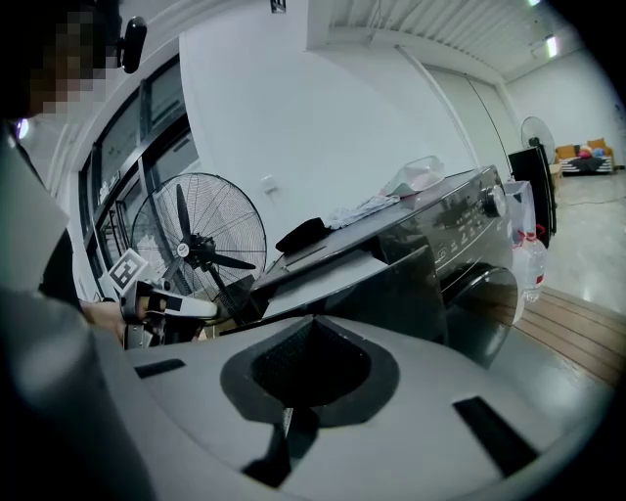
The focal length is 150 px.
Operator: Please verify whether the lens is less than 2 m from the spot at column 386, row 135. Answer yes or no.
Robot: yes
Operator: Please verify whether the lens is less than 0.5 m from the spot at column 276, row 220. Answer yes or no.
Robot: no
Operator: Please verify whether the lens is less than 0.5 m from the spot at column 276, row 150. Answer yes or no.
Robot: no
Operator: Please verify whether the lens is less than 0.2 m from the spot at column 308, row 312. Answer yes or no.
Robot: yes
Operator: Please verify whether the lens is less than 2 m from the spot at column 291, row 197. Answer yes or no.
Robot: yes
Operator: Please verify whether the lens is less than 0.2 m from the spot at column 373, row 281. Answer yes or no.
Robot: yes
